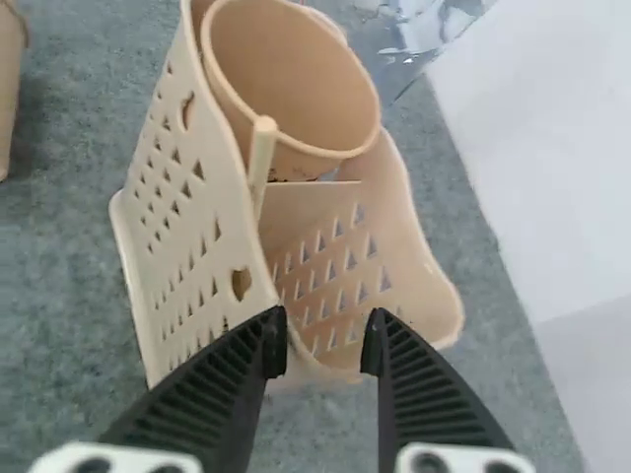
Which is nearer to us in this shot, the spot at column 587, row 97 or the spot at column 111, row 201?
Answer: The spot at column 111, row 201, I think.
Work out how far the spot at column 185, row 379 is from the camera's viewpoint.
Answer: 9.3 cm or so.
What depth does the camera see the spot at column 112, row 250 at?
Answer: The spot at column 112, row 250 sits about 26.2 cm away.
